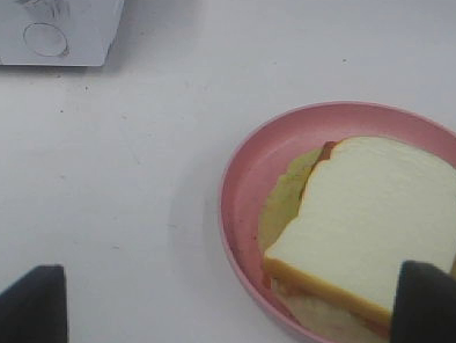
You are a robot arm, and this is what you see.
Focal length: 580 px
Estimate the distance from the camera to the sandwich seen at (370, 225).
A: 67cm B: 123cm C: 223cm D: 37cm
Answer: D: 37cm
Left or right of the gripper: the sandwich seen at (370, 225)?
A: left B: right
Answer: B: right
